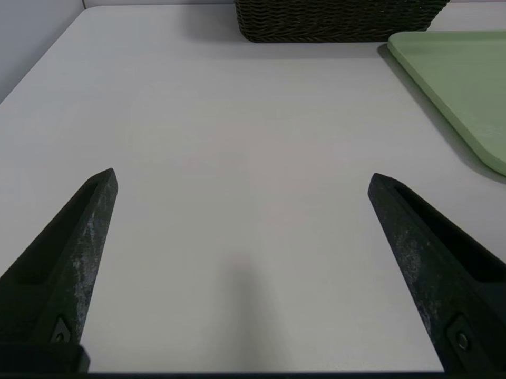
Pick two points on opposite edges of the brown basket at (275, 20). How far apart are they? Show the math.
Actual span ≈ 23.8 cm
Edge pixels: (238, 21), (431, 21)
Apparent span = 431 - 238 = 193 px
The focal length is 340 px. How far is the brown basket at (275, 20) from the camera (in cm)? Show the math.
Distance = focal length · actual span / apparent span = 340 · 23.8 / 193 = 41.9 cm
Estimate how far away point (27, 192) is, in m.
0.254
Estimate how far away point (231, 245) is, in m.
0.216
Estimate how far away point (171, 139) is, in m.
0.297
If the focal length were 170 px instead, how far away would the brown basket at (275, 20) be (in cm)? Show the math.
Distance = focal length · actual span / apparent span = 170 · 23.8 / 193 = 21.0 cm
